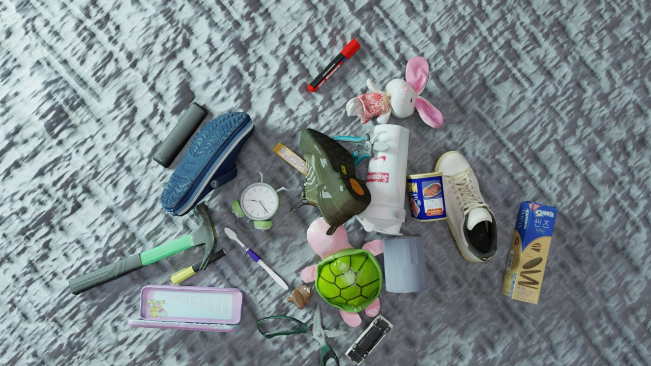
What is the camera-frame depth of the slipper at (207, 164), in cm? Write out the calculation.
Edges: (242, 111), (178, 216)
Real size across the view: about 25.1 cm
Size in the image = sqrt((242 - 178)^2 + (216 - 111)^2) = 123 px
Focal length: about 470 px
Depth = focal length * real size / size in the image = 470 * 25.1 / 123 = 95.9 cm
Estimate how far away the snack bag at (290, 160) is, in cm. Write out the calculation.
Edges: (275, 146), (307, 171)
Real size across the view: about 8.6 cm
Size in the image = sqrt((307 - 275)^2 + (171 - 146)^2) = 41 px
Depth = focal length * real size / size in the image = 470 * 8.6 / 41 = 98.6 cm
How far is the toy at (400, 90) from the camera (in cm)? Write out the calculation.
Edges: (346, 113), (442, 113)
Real size across the view: about 19.7 cm
Size in the image = 442 - 346 = 96 px
Depth = focal length * real size / size in the image = 470 * 19.7 / 96 = 96.4 cm
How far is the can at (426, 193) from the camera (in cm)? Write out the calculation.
Edges: (423, 173), (428, 221)
Real size across the view: about 9.8 cm
Size in the image = sqrt((428 - 423)^2 + (221 - 173)^2) = 48 px
Depth = focal length * real size / size in the image = 470 * 9.8 / 48 = 96.0 cm
